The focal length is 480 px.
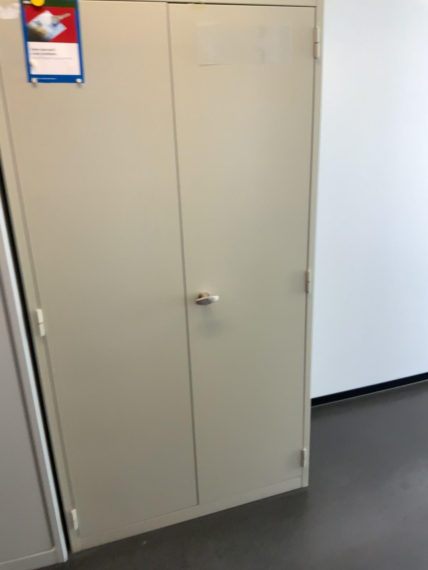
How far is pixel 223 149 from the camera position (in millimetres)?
1535

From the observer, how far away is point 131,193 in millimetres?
1487

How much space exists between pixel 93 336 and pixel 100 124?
0.67 meters

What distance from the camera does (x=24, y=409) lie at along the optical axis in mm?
1561

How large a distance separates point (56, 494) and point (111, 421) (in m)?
0.34

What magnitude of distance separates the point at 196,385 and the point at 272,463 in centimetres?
54

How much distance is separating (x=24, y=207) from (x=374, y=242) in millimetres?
1731

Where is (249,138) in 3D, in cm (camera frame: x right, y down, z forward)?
(12, -46, 155)

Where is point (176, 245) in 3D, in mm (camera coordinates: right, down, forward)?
(-123, -112, 1587)

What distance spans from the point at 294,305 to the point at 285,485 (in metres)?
0.83

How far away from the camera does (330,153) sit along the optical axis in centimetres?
220

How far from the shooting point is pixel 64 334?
1.55 meters

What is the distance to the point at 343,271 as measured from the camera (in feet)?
8.02

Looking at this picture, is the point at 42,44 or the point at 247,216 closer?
the point at 42,44

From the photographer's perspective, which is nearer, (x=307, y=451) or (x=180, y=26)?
(x=180, y=26)

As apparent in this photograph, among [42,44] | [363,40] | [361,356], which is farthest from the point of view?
[361,356]

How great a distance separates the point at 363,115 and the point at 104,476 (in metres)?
1.90

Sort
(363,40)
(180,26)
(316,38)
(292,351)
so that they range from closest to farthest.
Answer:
(180,26)
(316,38)
(292,351)
(363,40)

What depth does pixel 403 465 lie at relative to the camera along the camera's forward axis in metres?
2.18

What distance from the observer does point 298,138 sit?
1606 mm

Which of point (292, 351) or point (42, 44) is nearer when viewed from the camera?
point (42, 44)

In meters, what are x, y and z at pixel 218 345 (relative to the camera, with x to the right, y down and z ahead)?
(0.02, 0.24, 1.76)

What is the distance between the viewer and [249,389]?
1.86m
